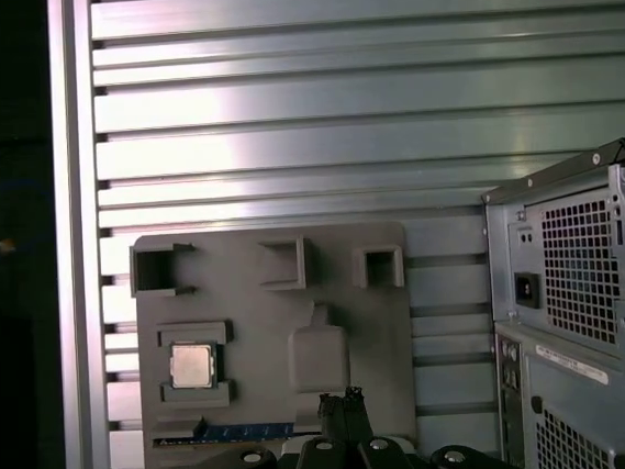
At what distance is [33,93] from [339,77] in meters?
1.235

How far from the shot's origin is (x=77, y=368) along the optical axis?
0.358m

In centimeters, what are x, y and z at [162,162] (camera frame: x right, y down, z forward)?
(-12.5, -6.0, 36.4)

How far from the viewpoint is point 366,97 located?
14.16 inches

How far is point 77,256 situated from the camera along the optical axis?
1.193 ft

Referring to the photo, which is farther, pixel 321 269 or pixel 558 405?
pixel 321 269

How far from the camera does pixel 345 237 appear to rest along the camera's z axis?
35.0 cm

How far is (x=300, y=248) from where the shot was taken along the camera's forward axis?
1.017 feet

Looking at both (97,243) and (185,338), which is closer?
(185,338)

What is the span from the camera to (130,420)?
1.163ft

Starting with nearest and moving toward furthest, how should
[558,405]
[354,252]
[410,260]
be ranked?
[558,405] < [354,252] < [410,260]

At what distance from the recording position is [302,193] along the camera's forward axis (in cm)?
35.8

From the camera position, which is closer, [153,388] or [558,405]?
[558,405]

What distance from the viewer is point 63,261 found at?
1.186 feet

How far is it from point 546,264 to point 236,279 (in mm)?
226

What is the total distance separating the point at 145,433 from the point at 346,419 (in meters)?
0.272

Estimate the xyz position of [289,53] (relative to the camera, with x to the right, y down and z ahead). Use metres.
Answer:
(-0.019, -0.151, 0.364)

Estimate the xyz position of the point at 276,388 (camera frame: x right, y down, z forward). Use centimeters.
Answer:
(-2.9, 12.3, 34.3)

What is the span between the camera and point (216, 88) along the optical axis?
365mm

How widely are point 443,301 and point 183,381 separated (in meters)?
0.214

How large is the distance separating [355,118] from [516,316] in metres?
0.201

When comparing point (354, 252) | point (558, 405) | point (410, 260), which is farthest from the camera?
point (410, 260)

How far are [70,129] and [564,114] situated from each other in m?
0.412
